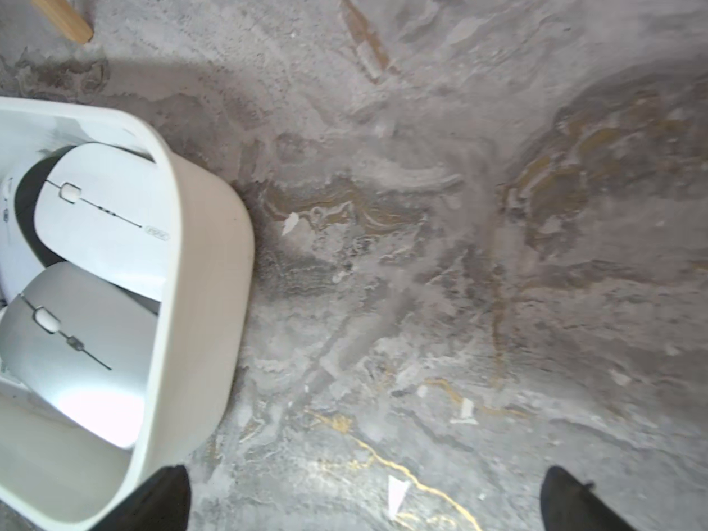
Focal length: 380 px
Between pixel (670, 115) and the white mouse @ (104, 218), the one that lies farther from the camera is the white mouse @ (104, 218).
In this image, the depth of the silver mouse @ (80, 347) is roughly 17.6 cm.
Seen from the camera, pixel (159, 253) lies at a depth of 17.6 cm.
